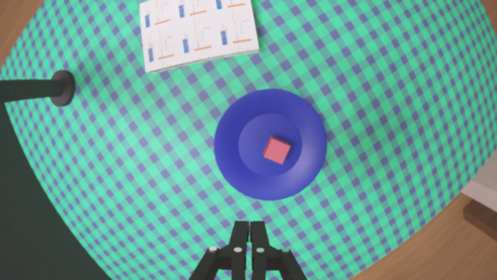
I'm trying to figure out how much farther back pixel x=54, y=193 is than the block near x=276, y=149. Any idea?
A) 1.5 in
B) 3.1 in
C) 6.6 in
B
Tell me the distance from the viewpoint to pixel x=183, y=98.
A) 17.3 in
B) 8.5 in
A
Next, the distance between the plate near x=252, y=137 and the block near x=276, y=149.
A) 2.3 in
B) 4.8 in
A
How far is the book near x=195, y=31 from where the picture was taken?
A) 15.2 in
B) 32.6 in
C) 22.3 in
A
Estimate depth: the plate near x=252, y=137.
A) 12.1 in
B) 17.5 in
B
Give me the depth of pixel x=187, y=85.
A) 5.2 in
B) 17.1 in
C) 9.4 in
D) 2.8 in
B
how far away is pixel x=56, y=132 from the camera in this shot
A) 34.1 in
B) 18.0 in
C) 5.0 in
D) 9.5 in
B
